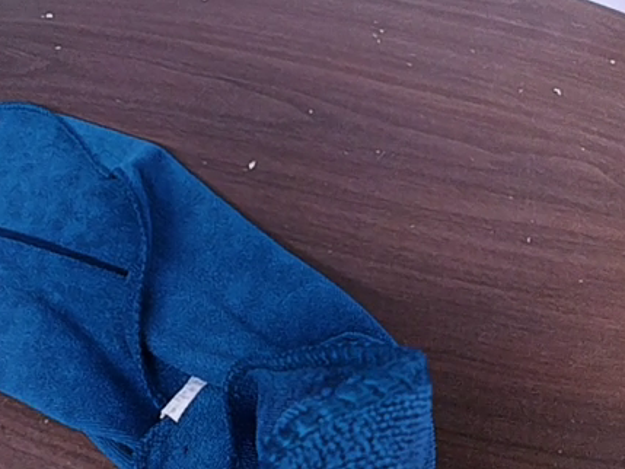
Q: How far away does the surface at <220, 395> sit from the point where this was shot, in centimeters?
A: 19.4 centimeters.
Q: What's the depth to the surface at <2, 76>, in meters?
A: 0.312 meters.
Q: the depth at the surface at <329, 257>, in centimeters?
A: 24.6 centimeters.
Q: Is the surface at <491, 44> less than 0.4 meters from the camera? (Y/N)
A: Y.
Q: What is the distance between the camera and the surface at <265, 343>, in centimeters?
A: 21.2 centimeters.
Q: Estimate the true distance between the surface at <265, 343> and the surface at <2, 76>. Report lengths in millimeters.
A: 290 millimeters.
